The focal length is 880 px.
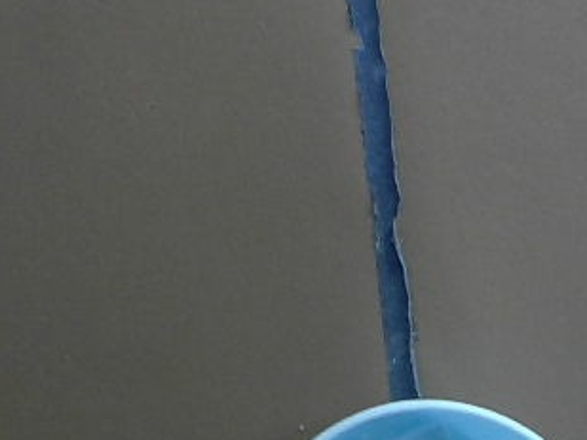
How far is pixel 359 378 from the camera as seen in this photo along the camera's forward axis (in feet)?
0.866

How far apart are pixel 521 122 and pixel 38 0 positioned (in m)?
0.158

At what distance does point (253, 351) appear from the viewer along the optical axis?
0.877 ft

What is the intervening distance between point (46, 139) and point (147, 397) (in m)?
0.085

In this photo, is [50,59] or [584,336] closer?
[584,336]

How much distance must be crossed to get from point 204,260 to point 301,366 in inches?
1.70

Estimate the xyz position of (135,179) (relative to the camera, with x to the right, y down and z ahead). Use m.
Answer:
(-0.049, -0.013, 0.275)

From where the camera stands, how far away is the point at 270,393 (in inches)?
10.46

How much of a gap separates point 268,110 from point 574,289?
107 millimetres

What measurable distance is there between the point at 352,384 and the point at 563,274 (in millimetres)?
71

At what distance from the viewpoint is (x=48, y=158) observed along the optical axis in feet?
0.912

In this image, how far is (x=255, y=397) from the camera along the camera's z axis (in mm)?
266

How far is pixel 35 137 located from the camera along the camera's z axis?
10.98 inches

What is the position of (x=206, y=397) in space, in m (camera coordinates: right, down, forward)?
(-0.026, 0.052, 0.267)

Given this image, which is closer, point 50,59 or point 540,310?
point 540,310

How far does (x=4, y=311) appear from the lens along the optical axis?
275 millimetres

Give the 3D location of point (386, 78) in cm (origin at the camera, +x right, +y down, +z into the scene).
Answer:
(2.9, -4.4, 27.0)

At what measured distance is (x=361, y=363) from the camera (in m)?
0.264

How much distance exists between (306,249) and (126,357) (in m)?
0.063

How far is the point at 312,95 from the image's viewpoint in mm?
272
